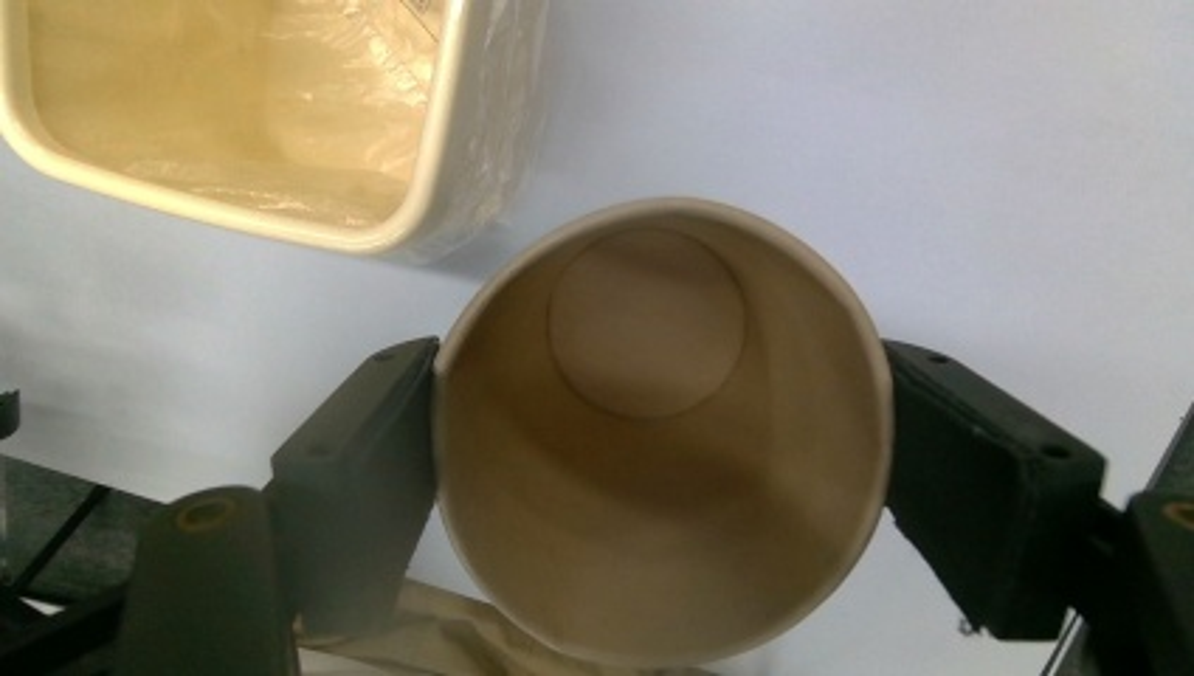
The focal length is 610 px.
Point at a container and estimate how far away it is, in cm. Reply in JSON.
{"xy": [316, 122], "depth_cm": 32.1}
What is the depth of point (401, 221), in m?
0.193
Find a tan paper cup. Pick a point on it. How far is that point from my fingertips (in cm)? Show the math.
Where the fingertips would meet: at (644, 373), depth ≈ 11.2 cm
Tan paper cup: at (665, 387), depth ≈ 16.4 cm
Ahead = object depth − fingertip depth = 16.4 − 11.2 = 5.2 cm
Right of the fingertips ≈ 1.0 cm
Down from the fingertips ≈ 0.7 cm
Straight-line distance = √(ahead² + right² + down²) = √(5.2² + 1.0² + 0.7²) = 5.3 cm
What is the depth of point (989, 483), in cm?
6.8
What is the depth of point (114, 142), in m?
0.230
